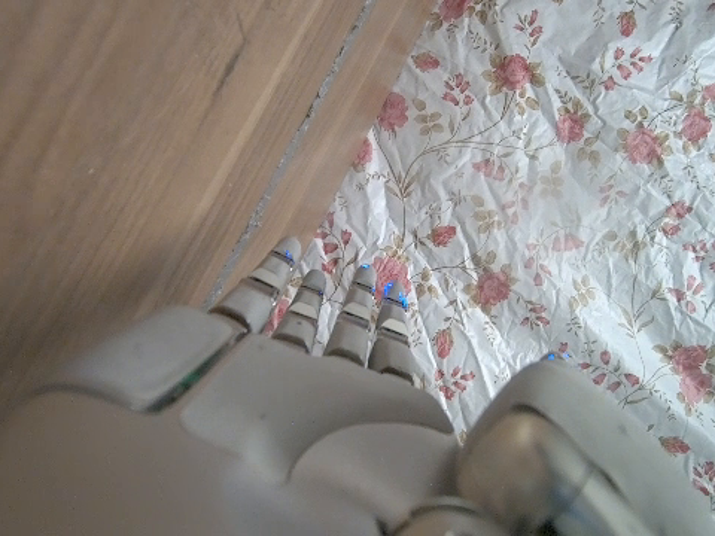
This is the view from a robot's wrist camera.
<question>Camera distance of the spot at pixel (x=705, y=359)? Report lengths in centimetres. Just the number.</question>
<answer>52.2</answer>
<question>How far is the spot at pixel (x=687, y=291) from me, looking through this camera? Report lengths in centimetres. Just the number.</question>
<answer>52.3</answer>
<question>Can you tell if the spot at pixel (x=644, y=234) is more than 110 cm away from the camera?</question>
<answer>No.</answer>
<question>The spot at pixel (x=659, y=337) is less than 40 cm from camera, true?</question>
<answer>No.</answer>
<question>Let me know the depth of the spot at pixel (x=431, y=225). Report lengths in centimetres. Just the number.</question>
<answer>55.0</answer>
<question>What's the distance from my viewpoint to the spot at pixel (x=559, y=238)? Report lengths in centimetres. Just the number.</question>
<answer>53.7</answer>
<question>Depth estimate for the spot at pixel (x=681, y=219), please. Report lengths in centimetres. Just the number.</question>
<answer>52.3</answer>
